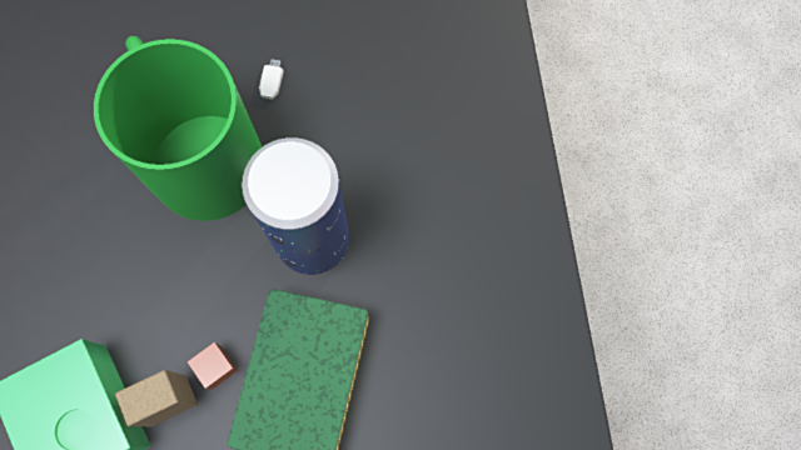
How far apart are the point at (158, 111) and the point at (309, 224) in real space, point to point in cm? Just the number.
18
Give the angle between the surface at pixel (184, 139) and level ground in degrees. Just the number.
0
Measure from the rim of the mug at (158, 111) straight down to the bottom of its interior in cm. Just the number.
11
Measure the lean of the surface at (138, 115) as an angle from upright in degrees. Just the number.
0
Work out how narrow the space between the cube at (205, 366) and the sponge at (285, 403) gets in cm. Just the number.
1
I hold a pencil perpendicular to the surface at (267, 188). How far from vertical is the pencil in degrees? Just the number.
0
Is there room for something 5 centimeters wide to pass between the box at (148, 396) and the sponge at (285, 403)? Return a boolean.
False
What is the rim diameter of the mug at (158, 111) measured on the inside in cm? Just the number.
8
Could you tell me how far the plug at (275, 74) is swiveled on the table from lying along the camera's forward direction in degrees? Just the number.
6
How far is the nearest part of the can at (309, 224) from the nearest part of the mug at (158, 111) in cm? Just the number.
3
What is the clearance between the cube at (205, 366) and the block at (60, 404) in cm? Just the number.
5
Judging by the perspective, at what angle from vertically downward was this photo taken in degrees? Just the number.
15
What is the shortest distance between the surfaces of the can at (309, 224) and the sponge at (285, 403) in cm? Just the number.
2
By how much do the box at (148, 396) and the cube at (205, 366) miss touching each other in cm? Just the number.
1
